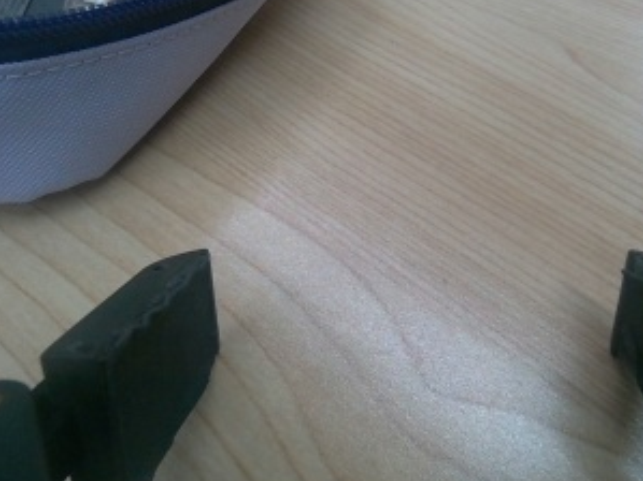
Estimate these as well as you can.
[INFO] pixel (239, 52) depth (from camera): 14.9 cm
[INFO] estimated depth of pixel (194, 475): 9.1 cm
[INFO] viewer distance to pixel (375, 35): 14.8 cm
